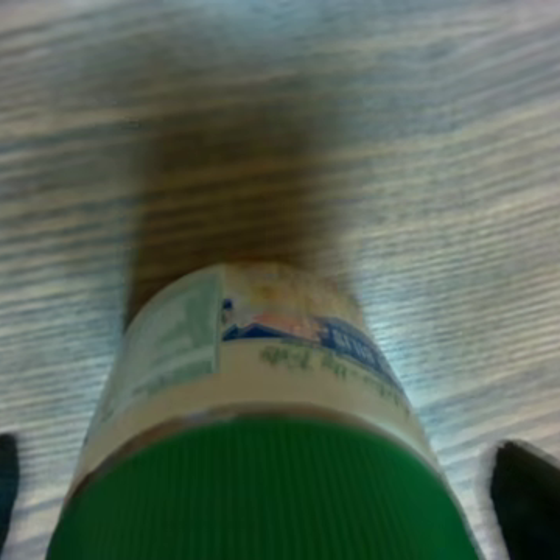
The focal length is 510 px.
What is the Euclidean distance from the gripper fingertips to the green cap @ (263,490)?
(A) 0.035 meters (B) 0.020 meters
(A) 0.035 meters
